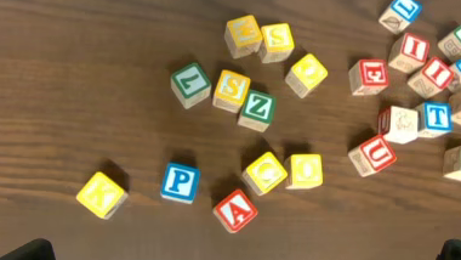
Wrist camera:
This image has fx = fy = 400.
The real-world width of the block located at (101, 196) is close to 35 millimeters.
To grasp the yellow cube located at (266, 173), the gripper must open about 36 millimeters.
From where the picture was taken, the block located at (101, 196) is about 344 millimeters away.
